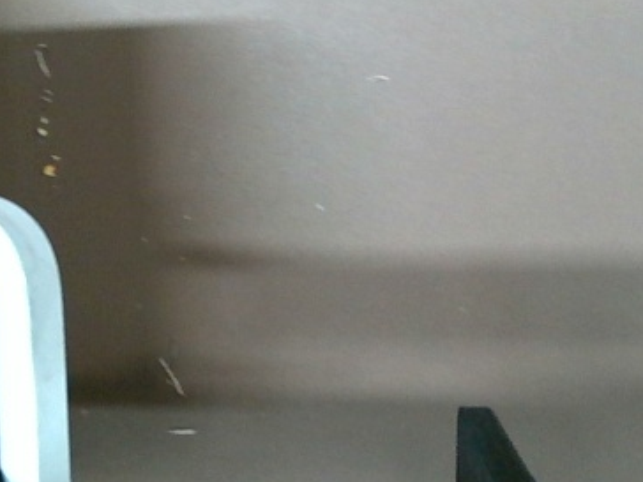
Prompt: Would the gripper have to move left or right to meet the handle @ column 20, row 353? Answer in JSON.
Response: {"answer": "left"}

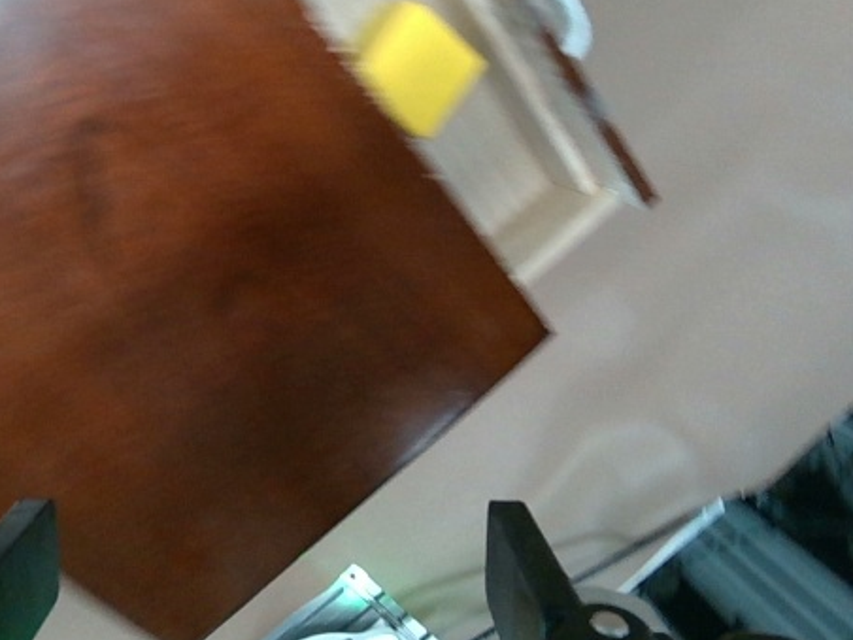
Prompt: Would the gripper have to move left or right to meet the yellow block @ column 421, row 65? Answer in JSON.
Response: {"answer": "right"}

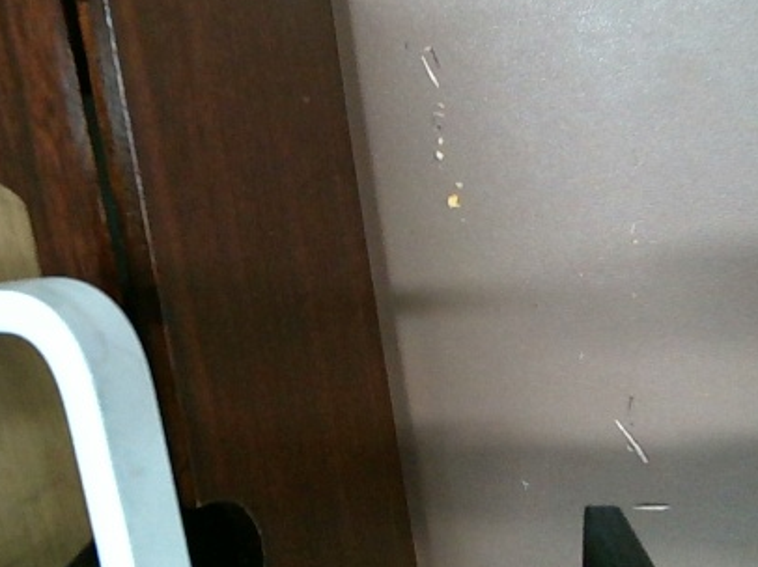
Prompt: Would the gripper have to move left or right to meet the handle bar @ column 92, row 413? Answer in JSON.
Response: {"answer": "left"}

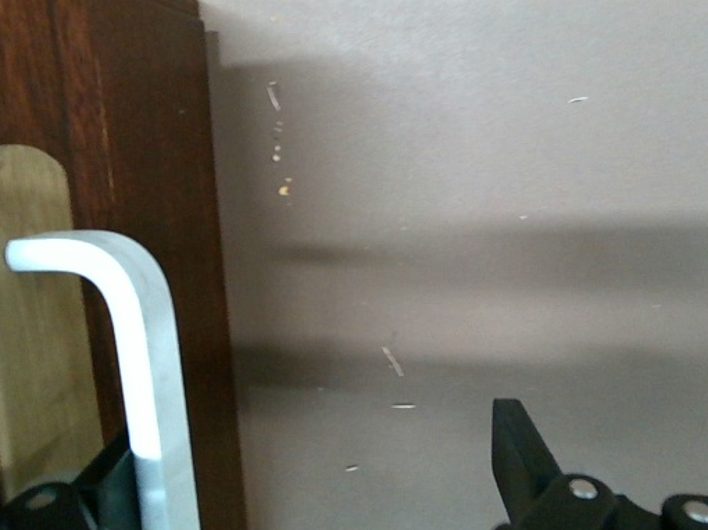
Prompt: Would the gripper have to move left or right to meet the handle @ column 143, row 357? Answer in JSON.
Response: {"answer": "left"}

